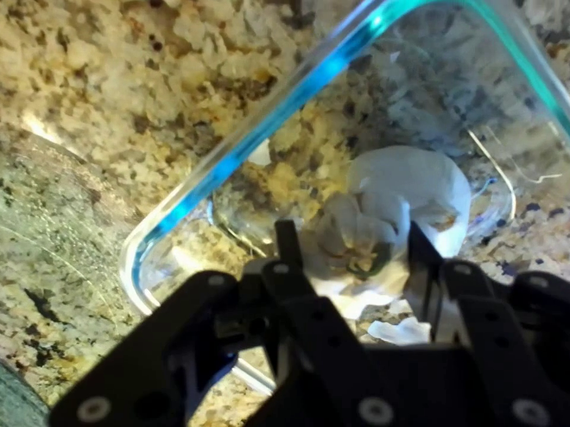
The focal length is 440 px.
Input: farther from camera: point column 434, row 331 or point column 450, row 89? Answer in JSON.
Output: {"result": "point column 450, row 89"}
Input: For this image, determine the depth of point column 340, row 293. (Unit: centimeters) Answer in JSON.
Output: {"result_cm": 14.7}
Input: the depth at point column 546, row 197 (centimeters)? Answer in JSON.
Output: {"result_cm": 22.7}
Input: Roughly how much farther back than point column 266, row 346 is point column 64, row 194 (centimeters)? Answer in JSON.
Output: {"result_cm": 8.8}
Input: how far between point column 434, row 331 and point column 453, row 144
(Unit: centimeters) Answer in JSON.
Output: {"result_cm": 10.9}
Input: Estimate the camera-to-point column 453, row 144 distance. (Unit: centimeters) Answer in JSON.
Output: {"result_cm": 21.0}
